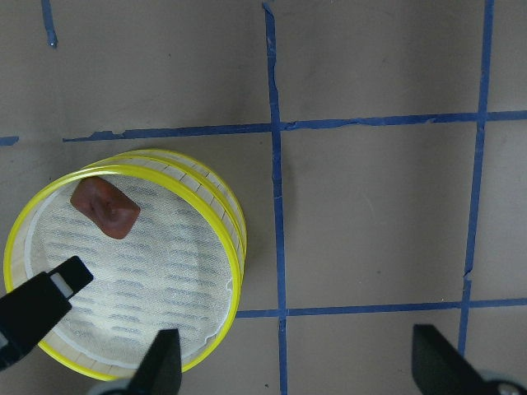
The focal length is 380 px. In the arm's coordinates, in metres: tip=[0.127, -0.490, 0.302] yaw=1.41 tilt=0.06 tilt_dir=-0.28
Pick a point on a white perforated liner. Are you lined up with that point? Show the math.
White perforated liner: pixel (163, 277)
Where the gripper would land: (277, 201)
Error right in the picture ≈ -0.121 m
Error up in the picture ≈ -0.062 m
Picture right, in the arm's axes = (cos(yaw), sin(yaw)) = (cos(1.41), sin(1.41)) = (0.160, 0.987)
Picture up, in the arm's axes = (-sin(yaw), cos(yaw)) = (-0.987, 0.160)
Move = error right * picture right + error up * picture up = -0.121 * (0.160, 0.987) + (-0.062) * (-0.987, 0.160) = (0.042, -0.129) m
New position = tip + move = (0.127, -0.490) + (0.042, -0.129) = (0.169, -0.619) m
Length of the move = sqrt(0.042^2 + (-0.129)^2) = 0.136 m
Lined up (within 0.02 m)? 0.136 >= 0.02, so no
